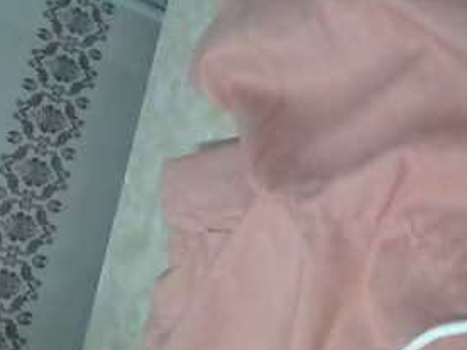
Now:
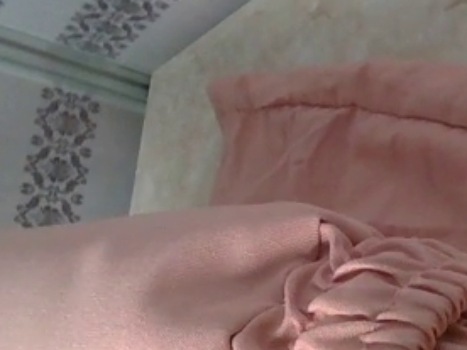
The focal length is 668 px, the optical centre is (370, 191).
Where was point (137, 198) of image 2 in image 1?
[148, 105]
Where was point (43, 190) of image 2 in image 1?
[46, 88]
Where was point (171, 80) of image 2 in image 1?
out of view
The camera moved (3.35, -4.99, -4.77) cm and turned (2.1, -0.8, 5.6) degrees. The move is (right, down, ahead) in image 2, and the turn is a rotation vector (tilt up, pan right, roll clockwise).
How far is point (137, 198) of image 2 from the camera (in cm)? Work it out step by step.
Same point in image 1: (148, 105)
Lens distortion: small
Without the rotation = (148, 105) rotated by (-2.1, 0.8, -5.6) degrees = (153, 151)
Parallax in y = 151 - 198 = -47 px
Pixels from centre = 151 - 191 = -40 px
Depth = (focal length · move down - pixels from centre · move ahead) / parallax = (668 · (-4.99) - (-40) · (-4.77)) / (-47) = (-3333.32 - 190.8) / (-47) = -3524.12 / (-47) = 75.0 cm
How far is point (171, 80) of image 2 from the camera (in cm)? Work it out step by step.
Same point in image 1: out of view, so can't triangulate
Depth by eye ≈ 74.6 cm
